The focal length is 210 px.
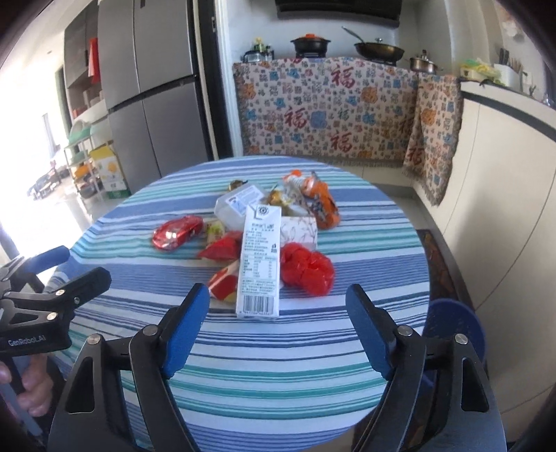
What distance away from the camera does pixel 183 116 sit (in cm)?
103.3

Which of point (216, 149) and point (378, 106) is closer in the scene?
point (378, 106)

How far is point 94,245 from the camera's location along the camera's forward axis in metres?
0.338

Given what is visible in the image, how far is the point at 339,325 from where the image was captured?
8.28 inches

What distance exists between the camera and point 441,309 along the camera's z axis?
40.4 cm

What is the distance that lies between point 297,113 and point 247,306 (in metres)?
1.047

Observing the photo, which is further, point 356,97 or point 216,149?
point 216,149

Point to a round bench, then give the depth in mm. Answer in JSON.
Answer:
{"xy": [301, 371], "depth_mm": 174}

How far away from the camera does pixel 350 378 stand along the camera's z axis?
162 millimetres

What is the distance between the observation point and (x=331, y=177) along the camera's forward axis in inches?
18.99

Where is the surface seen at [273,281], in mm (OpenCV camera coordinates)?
(-3, 46, 194)

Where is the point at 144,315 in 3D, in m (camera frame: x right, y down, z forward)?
(-0.169, 0.109, 0.223)

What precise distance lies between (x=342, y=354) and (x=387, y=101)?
1117mm

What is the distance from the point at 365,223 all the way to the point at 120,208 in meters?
0.565

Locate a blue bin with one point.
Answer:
[462, 327]

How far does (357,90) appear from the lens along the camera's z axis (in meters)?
0.832

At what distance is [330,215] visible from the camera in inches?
12.18

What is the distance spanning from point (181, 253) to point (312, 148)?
0.980 m

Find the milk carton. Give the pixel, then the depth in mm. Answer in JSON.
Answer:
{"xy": [260, 257], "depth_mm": 203}

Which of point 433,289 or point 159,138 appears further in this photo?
point 159,138
